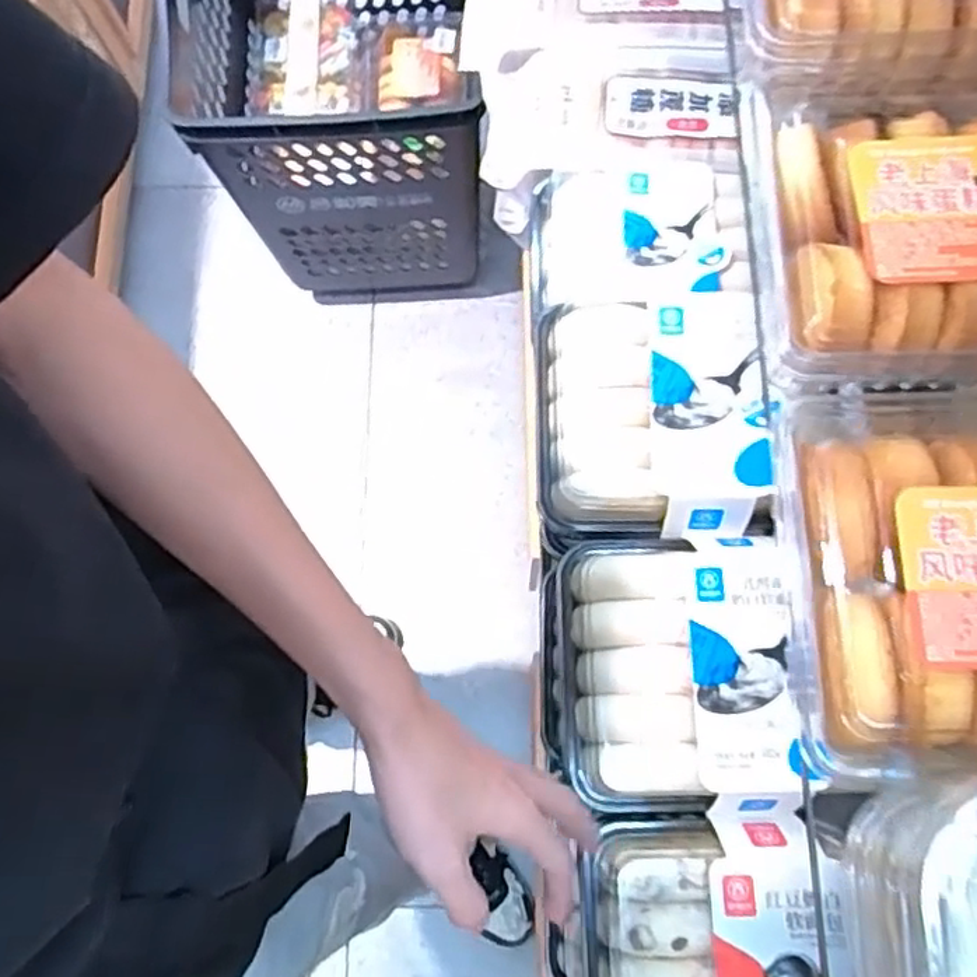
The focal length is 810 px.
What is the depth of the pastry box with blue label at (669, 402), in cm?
51.5
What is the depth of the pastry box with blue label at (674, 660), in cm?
47.7
